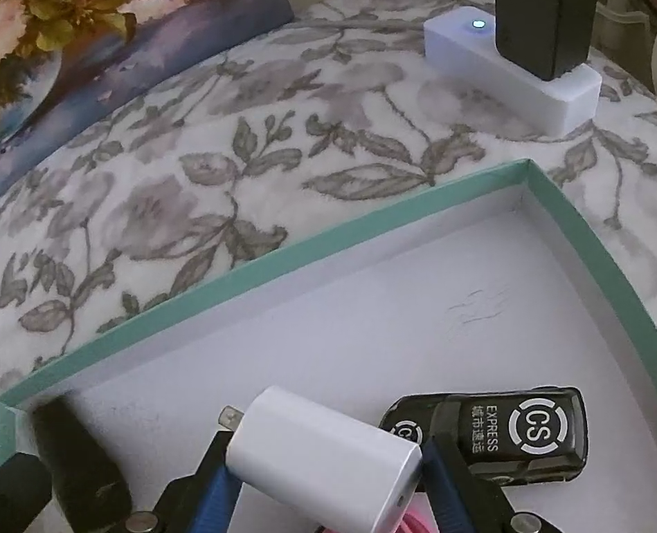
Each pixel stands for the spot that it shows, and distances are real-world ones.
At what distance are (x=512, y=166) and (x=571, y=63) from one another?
0.313 feet

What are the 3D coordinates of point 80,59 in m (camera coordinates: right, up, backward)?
(-0.219, 0.196, -0.304)

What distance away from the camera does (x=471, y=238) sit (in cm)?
18.2

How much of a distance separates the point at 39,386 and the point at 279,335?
13.1cm

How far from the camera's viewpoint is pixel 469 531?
6.8 centimetres

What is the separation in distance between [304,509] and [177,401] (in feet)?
0.357

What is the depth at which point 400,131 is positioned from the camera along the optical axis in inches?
9.15

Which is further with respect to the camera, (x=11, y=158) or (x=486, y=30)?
(x=11, y=158)

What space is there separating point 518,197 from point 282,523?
6.63 inches

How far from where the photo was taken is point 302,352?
172 millimetres

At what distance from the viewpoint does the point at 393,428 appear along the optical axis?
0.133m

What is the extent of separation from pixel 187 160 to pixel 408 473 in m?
0.242

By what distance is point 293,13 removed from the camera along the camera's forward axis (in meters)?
0.360

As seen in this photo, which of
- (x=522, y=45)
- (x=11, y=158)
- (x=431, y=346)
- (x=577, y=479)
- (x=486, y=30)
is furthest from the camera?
(x=11, y=158)

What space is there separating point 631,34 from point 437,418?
375 mm

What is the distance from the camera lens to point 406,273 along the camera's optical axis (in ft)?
0.592

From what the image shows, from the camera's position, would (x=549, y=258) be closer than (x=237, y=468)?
No

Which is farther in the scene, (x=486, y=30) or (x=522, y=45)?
(x=486, y=30)

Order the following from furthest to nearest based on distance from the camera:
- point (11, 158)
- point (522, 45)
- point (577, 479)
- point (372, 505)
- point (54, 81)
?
point (11, 158), point (54, 81), point (522, 45), point (577, 479), point (372, 505)

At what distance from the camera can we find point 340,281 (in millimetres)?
185

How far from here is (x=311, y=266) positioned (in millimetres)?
177

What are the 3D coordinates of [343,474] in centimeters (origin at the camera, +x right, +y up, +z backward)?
(0.3, -4.5, -8.5)

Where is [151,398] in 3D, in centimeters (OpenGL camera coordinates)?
(-8.2, -5.9, -17.7)
